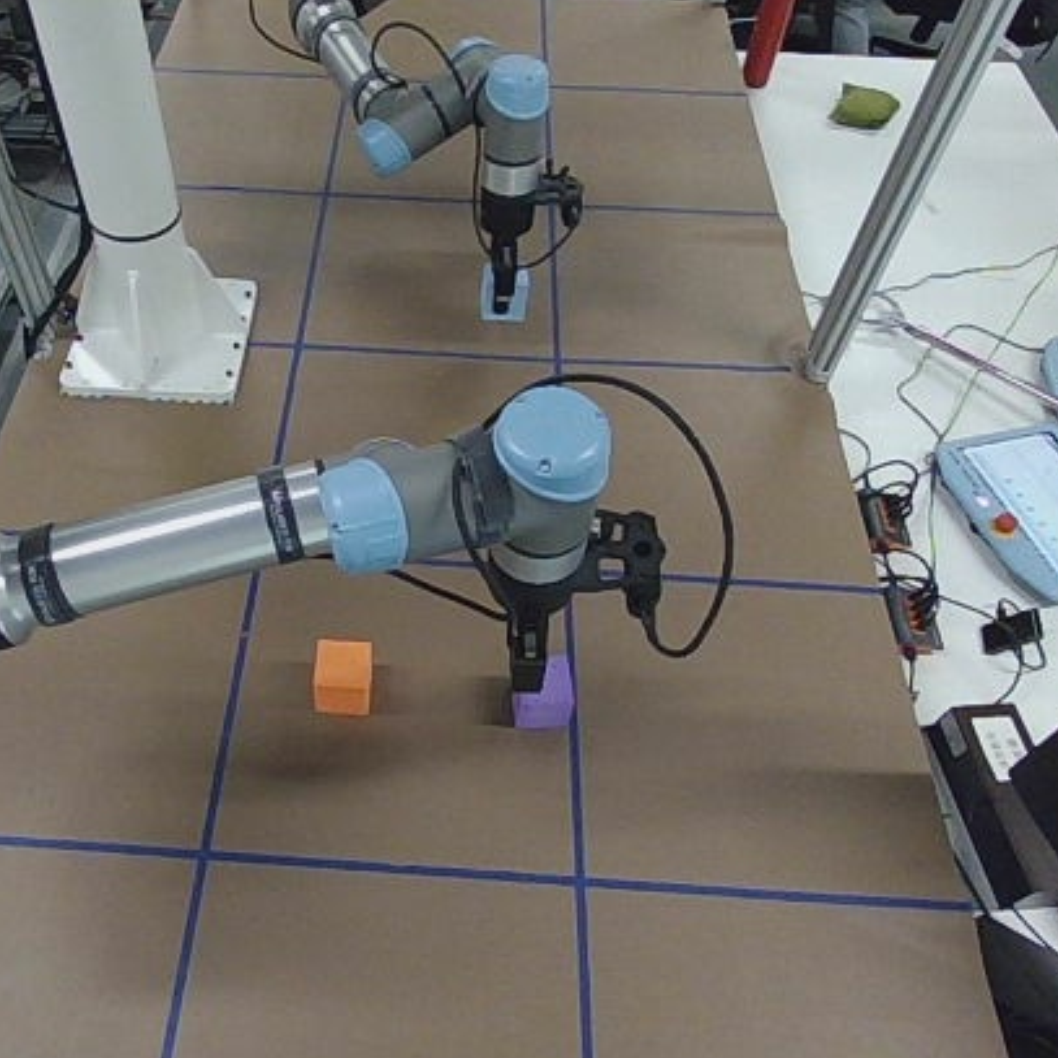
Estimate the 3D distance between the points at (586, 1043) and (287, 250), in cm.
127.1
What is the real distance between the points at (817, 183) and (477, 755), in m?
1.49
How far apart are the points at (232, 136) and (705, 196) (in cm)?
87.6
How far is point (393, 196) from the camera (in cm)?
170.1
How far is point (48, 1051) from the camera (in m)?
0.91
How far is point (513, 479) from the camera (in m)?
0.62
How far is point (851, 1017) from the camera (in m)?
0.93
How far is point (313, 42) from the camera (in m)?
1.40
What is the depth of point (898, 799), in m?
1.05
